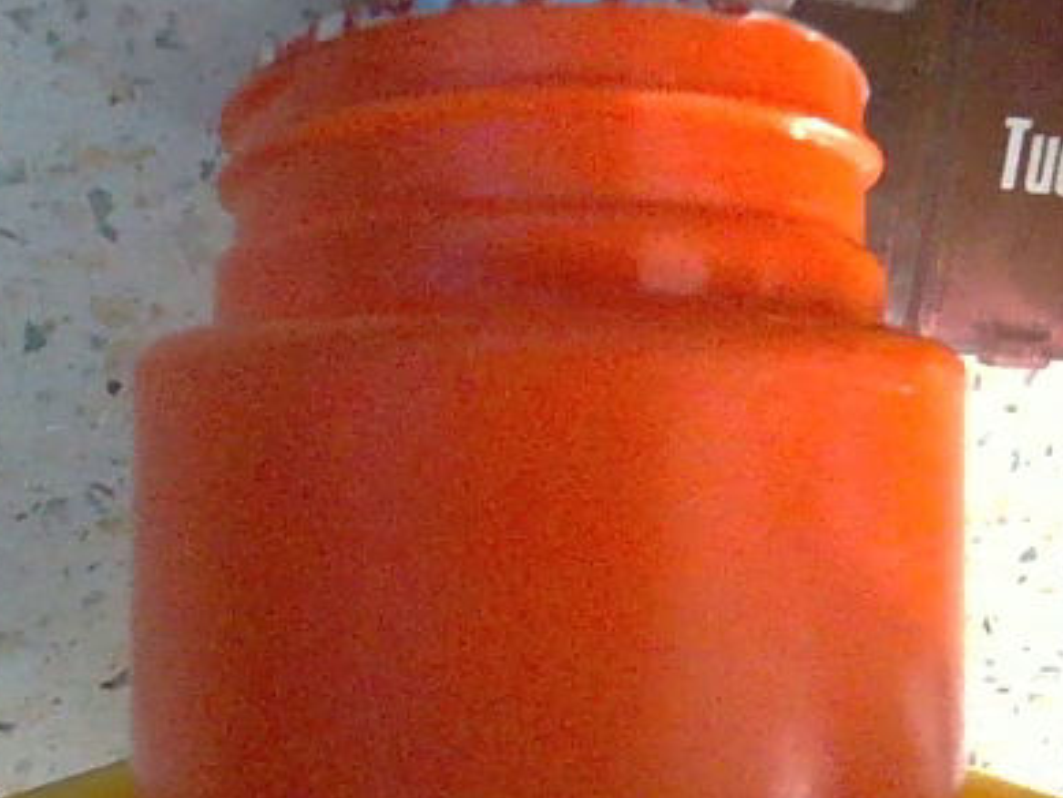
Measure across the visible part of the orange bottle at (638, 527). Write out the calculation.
Real span ≈ 4.4 cm
Endpoints: (140, 527), (957, 527)
Span in pixels = 957 − 140 = 817 px
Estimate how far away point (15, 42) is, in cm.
9.7
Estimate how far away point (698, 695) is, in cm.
4.8
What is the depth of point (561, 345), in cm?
4.6
